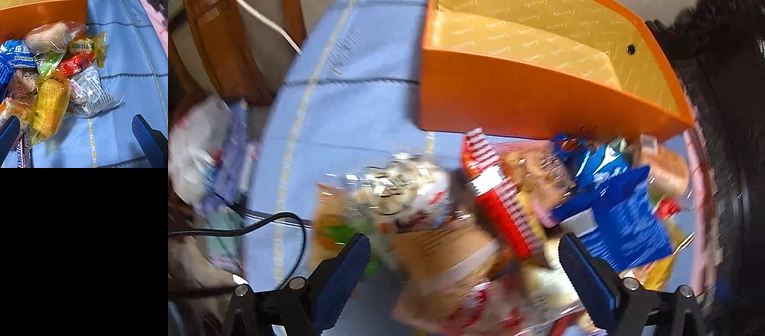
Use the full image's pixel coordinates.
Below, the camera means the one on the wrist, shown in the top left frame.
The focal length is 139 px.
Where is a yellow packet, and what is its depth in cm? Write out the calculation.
Position in the image: (49, 106)
Edge pixels: (33, 106), (65, 113)
Span in pixels = sqrt((65 - 33)**2 + (113 - 106)**2) = 33 px
True span ~ 4.3 cm
Depth = focal length * true span / span in pixels = 139 * 4.3 / 33 = 18.1 cm
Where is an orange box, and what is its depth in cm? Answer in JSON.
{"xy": [22, 18], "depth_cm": 23.3}
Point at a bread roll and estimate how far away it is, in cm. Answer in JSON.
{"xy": [49, 36], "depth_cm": 18.1}
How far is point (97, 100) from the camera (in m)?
0.20
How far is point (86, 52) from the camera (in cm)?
25.5
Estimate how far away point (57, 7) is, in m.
0.23
